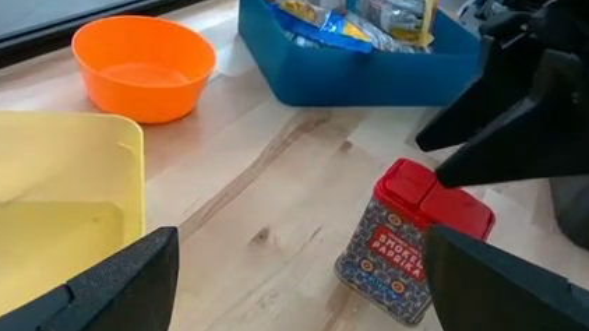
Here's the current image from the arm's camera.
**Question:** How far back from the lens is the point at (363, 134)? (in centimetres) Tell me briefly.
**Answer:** 44.5 centimetres, roughly.

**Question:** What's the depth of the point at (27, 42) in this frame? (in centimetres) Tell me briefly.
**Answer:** About 38.8 centimetres.

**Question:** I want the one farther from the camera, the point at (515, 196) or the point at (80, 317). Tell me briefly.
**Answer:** The point at (515, 196), I'd say.

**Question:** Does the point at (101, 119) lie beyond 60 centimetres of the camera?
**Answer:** no

